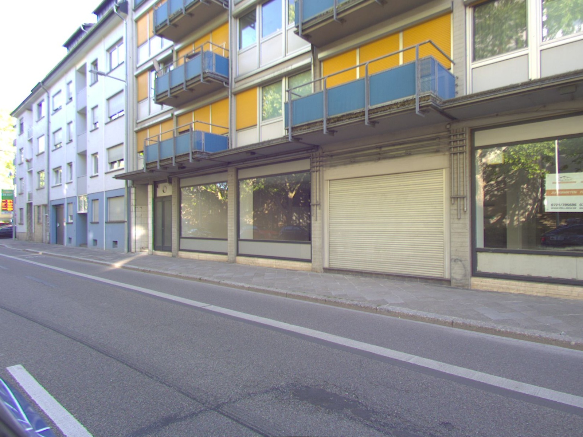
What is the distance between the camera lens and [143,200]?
1887 centimetres

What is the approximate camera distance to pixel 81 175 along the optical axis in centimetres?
2528

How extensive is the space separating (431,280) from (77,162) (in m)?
25.0

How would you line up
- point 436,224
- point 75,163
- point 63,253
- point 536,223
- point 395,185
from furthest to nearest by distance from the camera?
point 75,163 → point 63,253 → point 536,223 → point 395,185 → point 436,224

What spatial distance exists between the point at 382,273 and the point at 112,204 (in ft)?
56.6

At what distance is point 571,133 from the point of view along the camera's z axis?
21.3 feet

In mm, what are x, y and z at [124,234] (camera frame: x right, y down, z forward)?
(-8384, 781, 18562)

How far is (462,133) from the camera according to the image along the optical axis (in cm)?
766

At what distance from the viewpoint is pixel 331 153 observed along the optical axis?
1021 cm

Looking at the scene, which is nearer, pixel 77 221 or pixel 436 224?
pixel 436 224

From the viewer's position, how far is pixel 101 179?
21.7 metres

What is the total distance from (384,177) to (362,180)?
0.68 m

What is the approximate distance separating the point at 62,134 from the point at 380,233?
27.0 m

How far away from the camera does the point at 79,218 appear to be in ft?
82.4

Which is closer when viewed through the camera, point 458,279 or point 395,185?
point 458,279

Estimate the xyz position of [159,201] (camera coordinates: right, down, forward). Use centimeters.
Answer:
(-610, -77, 1702)

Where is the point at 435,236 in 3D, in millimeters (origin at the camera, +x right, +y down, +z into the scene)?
(3285, 388, 8163)

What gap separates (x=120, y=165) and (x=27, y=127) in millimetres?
21530

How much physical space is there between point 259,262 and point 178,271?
266 centimetres

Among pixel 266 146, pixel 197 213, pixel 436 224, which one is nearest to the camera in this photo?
pixel 436 224

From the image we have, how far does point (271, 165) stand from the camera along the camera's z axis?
1181 centimetres

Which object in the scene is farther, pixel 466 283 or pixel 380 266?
pixel 380 266

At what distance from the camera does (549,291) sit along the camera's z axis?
6692 millimetres
